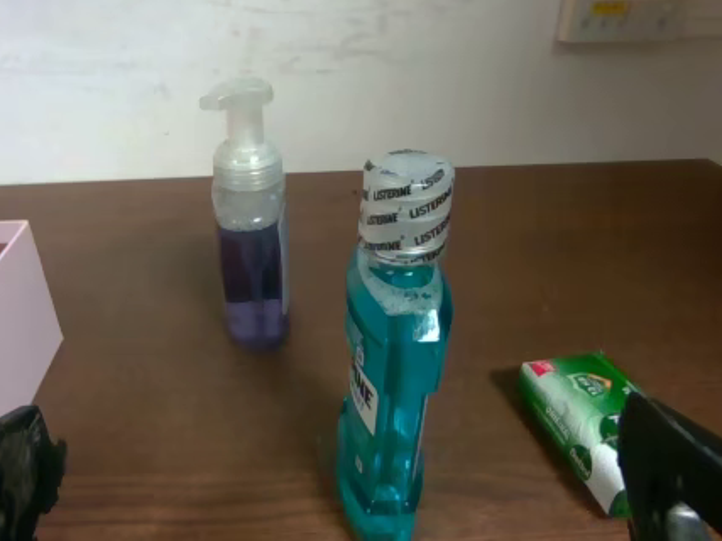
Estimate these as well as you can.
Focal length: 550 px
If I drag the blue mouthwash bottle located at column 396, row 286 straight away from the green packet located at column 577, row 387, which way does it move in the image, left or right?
left
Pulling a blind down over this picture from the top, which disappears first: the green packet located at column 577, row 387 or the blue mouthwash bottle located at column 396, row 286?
the blue mouthwash bottle
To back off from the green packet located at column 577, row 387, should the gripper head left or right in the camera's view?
left
